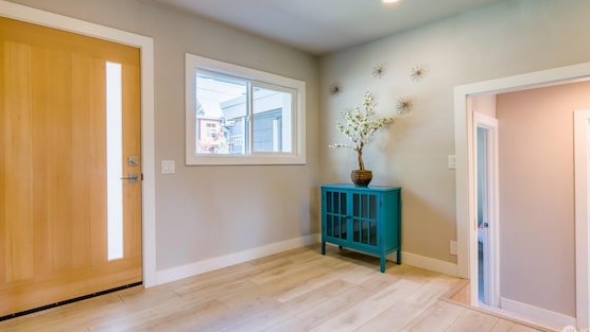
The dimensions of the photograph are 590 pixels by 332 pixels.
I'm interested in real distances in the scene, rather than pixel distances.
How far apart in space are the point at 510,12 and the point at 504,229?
2557mm

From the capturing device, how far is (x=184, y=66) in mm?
2909

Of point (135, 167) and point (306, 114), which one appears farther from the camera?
point (306, 114)

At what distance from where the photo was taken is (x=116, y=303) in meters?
2.39

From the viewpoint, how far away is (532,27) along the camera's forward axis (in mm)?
2504

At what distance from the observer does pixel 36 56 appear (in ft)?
7.16

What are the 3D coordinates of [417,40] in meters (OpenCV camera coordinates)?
(1.26, -1.29, 3.17)

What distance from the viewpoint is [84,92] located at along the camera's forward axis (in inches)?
93.9

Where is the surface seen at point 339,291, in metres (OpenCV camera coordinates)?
(0.37, 1.05, 2.62)

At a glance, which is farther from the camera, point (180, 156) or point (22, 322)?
point (180, 156)

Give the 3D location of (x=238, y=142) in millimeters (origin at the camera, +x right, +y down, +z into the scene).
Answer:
(-631, -262, 3446)

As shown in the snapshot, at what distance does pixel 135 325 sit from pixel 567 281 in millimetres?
4279

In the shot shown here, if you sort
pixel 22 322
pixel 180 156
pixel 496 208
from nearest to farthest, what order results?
pixel 22 322 < pixel 180 156 < pixel 496 208

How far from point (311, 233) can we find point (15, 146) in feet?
10.1

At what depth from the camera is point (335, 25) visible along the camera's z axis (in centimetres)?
317

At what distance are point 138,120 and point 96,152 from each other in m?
0.41

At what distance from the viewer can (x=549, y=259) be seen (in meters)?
3.56

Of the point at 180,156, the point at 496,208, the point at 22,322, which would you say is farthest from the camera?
the point at 496,208

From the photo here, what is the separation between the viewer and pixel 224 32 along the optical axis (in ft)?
10.5

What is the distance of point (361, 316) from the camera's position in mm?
2197

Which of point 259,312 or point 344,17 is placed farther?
point 344,17

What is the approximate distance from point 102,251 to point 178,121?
1256mm

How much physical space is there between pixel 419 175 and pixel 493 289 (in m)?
1.93
